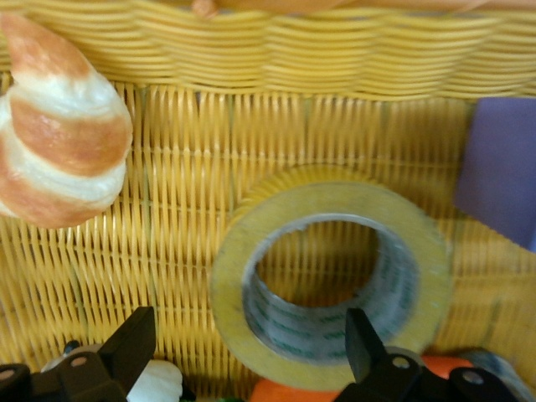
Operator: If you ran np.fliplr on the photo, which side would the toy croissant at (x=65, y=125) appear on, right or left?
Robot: right
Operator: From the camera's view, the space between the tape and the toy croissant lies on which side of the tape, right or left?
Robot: left
